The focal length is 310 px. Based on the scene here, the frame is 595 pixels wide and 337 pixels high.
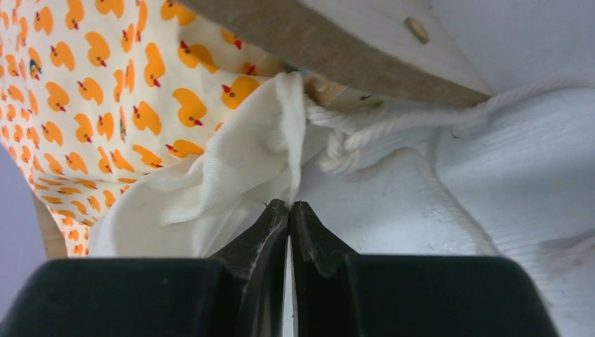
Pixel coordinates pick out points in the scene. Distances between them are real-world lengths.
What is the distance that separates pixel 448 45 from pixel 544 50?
5.4 cm

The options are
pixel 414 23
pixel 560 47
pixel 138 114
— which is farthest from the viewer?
pixel 560 47

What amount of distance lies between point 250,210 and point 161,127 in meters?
0.055

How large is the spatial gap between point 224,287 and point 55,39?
191 millimetres

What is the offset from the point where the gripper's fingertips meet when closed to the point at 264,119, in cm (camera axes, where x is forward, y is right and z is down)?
(-3.1, -0.9, -3.7)

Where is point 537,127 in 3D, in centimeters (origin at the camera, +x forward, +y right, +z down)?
(16.6, 13.4, -2.2)

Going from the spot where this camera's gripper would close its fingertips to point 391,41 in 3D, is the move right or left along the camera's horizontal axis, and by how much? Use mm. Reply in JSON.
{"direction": "right", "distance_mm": 28}

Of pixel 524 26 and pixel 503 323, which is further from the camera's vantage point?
pixel 524 26

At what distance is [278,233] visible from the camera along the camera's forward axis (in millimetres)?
97

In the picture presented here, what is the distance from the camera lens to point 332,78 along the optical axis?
0.231 feet

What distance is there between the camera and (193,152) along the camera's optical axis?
138mm

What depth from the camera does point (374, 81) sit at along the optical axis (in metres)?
0.077

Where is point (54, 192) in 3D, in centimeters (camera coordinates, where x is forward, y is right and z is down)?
(24.4, -19.6, 2.0)

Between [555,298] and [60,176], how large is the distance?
31.3 cm

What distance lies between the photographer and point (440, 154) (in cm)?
20.1

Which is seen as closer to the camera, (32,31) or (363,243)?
(32,31)

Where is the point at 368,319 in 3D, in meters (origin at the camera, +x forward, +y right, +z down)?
(0.031, 0.008, 0.016)

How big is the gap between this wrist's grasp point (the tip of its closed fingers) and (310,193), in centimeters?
13.1

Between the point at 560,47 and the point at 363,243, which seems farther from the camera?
the point at 363,243

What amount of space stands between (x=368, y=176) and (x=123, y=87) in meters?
0.174

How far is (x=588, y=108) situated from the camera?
0.498 feet

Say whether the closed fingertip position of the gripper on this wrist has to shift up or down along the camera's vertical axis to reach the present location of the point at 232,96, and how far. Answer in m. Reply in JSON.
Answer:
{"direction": "up", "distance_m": 0.045}

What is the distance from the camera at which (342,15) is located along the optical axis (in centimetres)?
6.2

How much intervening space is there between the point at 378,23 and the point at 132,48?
10.6cm

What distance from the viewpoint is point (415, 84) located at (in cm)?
9.0

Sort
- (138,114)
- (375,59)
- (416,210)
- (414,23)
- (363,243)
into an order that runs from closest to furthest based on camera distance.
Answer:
(375,59) → (414,23) → (138,114) → (416,210) → (363,243)

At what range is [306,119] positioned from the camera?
4.55 inches
